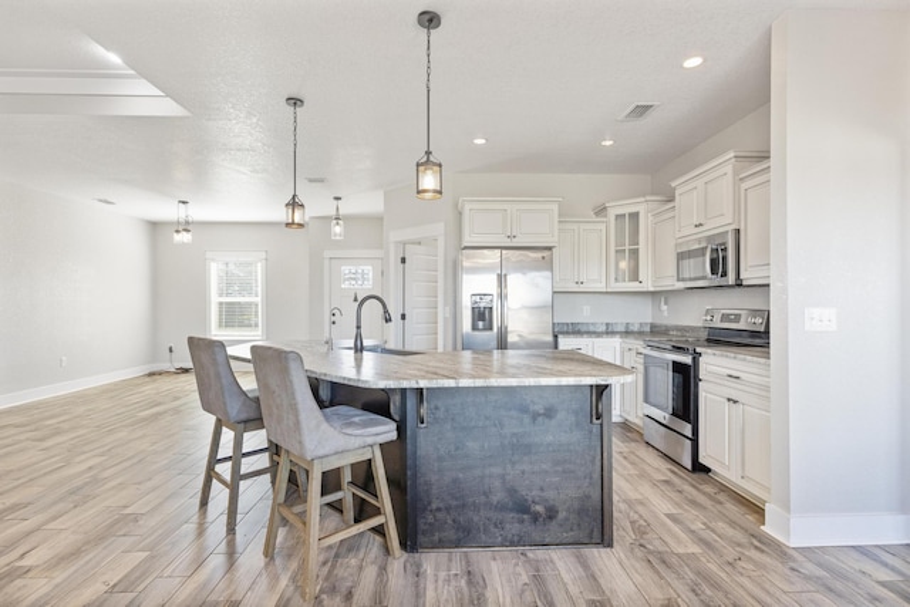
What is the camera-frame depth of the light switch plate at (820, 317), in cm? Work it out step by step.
Edge pixels: (804, 319), (837, 319)
Real size across the view ≈ 16.1 cm
Apparent size = 837 − 804 = 33 px
Focal length ≈ 470 px
Depth = focal length × real size ÷ apparent size = 470 × 16.1 ÷ 33 = 229.3 cm
